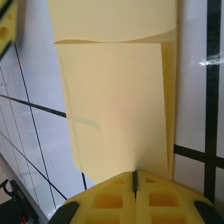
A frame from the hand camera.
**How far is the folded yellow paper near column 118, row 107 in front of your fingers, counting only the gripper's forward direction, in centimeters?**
1.3 centimeters

